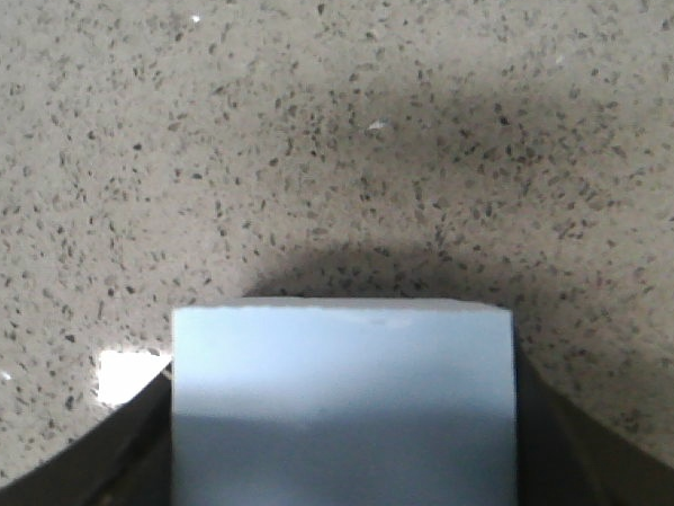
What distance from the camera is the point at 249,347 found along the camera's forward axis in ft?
0.314

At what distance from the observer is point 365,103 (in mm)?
157

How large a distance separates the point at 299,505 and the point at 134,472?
0.030 meters

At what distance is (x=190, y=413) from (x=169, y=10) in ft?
0.390

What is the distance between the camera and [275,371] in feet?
0.313

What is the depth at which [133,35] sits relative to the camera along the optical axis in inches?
6.26

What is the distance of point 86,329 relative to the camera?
0.156 m

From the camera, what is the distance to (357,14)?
15.8cm

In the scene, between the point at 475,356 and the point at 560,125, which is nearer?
the point at 475,356

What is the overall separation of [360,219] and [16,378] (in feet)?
0.349

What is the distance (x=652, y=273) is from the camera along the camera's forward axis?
0.501 ft

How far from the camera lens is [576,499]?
72 mm

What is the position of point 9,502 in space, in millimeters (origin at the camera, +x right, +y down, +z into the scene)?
(-39, 30, 67)

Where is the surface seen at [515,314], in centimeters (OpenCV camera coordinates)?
(4.9, 1.7, 15.3)

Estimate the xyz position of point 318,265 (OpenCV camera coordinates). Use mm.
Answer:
(-5, 3, 155)

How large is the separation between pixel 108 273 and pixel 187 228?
0.026m

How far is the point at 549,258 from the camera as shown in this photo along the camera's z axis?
0.504ft

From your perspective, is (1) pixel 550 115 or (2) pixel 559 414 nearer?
(2) pixel 559 414

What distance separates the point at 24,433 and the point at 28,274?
1.74 inches

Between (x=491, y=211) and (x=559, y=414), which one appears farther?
(x=491, y=211)

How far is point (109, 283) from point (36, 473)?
8.9 centimetres
